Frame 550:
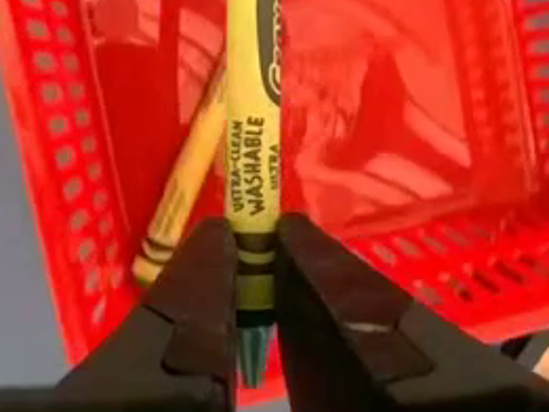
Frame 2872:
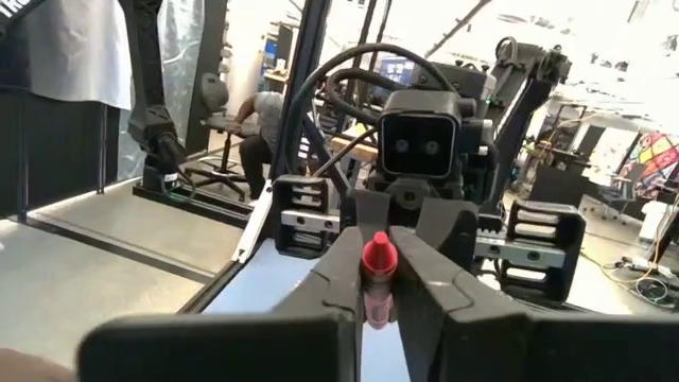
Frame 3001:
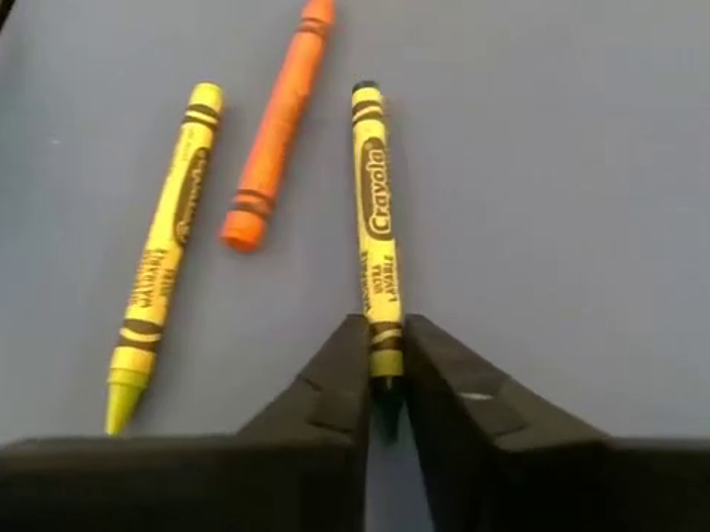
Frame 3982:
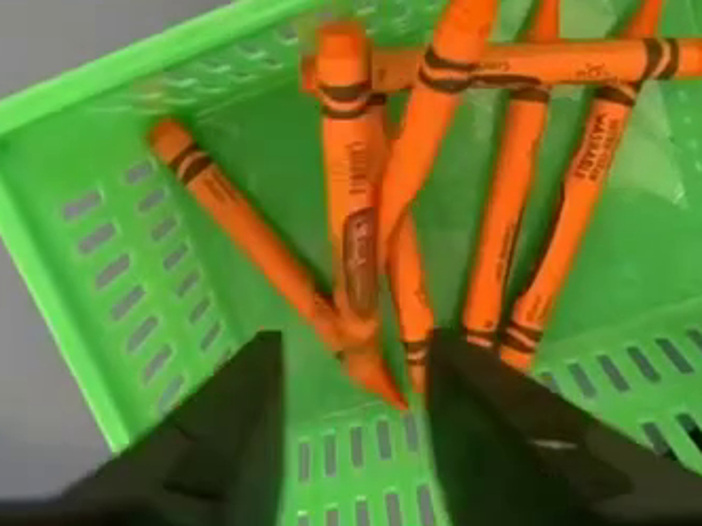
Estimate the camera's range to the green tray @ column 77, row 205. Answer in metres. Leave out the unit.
0.127
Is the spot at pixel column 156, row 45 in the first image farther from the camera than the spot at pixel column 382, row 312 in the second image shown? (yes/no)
yes
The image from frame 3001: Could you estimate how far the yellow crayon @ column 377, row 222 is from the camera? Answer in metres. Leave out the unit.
0.109
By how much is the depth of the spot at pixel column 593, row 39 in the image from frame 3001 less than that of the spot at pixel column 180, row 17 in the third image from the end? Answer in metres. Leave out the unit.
2.482
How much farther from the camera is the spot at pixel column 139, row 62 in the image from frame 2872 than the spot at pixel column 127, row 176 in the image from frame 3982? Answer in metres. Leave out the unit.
0.502
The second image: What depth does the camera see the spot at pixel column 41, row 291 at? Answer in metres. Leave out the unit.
1.411
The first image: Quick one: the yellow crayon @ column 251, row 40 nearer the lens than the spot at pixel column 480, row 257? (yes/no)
yes
